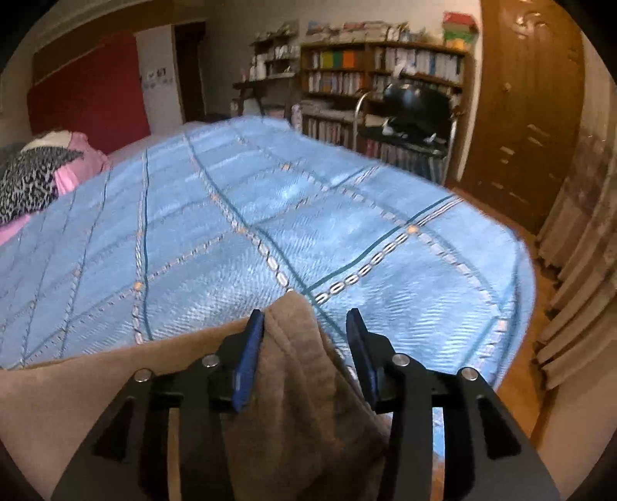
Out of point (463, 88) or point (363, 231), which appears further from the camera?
point (463, 88)

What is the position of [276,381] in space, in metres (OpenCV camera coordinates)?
(-0.013, 0.059, 0.099)

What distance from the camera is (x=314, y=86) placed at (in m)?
1.958

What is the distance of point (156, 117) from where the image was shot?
2.580 meters

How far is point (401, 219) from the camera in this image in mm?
229

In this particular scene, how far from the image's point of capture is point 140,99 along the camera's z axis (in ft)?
6.818

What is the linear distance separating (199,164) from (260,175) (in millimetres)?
191

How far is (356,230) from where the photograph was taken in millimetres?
227

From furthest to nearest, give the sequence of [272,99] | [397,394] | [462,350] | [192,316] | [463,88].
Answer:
[272,99] → [463,88] → [192,316] → [462,350] → [397,394]

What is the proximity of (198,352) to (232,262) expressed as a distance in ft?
0.336

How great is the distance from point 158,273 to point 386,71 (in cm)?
197.1

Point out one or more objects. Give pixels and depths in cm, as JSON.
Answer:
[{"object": "light blue quilted bedspread", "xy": [216, 246], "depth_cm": 23.3}]

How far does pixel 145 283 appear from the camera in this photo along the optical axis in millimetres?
208

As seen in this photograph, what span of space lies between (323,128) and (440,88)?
1.254 metres

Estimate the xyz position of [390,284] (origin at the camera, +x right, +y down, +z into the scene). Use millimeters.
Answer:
(68, 23, 179)

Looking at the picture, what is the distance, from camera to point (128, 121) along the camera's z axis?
6.968ft

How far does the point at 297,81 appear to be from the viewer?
1969 mm

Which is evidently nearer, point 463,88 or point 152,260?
point 152,260
